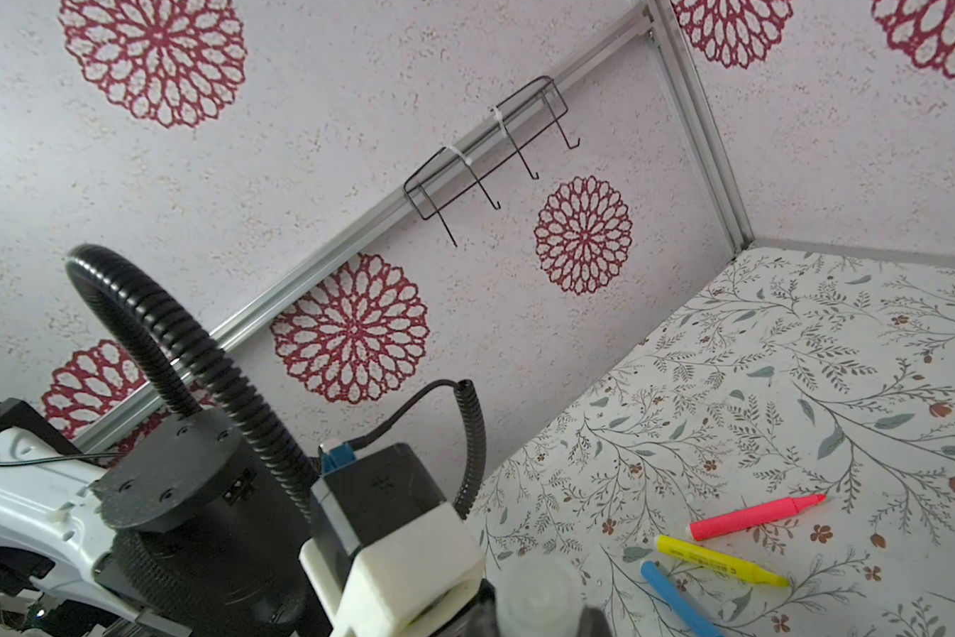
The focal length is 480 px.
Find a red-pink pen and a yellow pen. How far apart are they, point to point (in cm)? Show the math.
Red-pink pen: pixel (782, 508), depth ≈ 41.9 cm
Yellow pen: pixel (692, 552), depth ≈ 43.6 cm
Offset across the image ≈ 8.5 cm
Depth offset = 43.6 − 41.9 = 1.7 cm
Total distance = √(offset across the image² + depth offset²) = √(8.5² + 1.7²) = 8.7 cm
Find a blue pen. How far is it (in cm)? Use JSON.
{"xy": [702, 626], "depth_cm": 38.4}
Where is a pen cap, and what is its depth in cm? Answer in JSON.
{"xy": [541, 591], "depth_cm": 8.7}
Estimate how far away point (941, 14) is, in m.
0.43
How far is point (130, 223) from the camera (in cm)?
55.5
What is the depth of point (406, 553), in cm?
12.7
